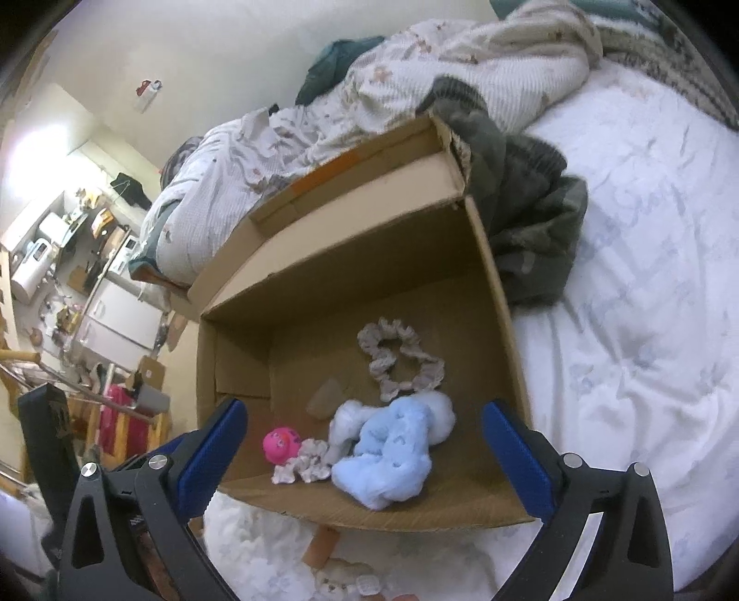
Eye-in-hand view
[request] Let me know the depth of the point at column 136, row 405. (in centimeters) Tell me briefly.
[reply] That's 126.0 cm.
[request] Find the depth of the beige scrunchie at column 399, row 358. (in centimeters) Tell me briefly.
[reply] That's 25.4 cm.
[request] How far off is the white cloth at column 346, row 423 from the beige scrunchie at column 399, row 358? (in centimeters) Tell me briefly.
[reply] That's roughly 7.5 cm.
[request] Guess how far the white cloth at column 346, row 423 is from the lens. (in centimeters) Tell me briefly.
[reply] The depth is 23.7 cm.
[request] Which is at a greater distance from the camera, the point at column 237, row 380 or the dark camouflage garment at column 531, row 222? Tell me briefly.
[reply] I think the point at column 237, row 380.
[request] Which of the cream floral scrunchie at column 302, row 464 or the fluffy light blue scrunchie at column 385, row 455 is the shorter distance from the camera? Tell me briefly.
[reply] The fluffy light blue scrunchie is closer to the camera.
[request] depth of the pink toy duck at column 281, row 444 relative to the point at column 396, row 267, how much more
(in centimeters) Tell me briefly.
[reply] I'd say 3.5 cm.
